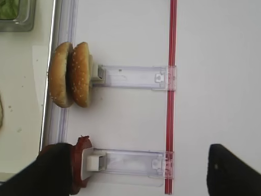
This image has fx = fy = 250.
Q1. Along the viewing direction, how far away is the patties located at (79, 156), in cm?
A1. approx. 32.5 cm

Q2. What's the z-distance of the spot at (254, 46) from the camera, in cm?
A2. approx. 38.1 cm

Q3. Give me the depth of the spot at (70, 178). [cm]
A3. approx. 12.0 cm

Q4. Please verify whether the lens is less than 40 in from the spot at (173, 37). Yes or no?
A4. yes

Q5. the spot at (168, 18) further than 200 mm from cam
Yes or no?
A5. yes

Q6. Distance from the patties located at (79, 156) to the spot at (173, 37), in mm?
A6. approx. 224 mm

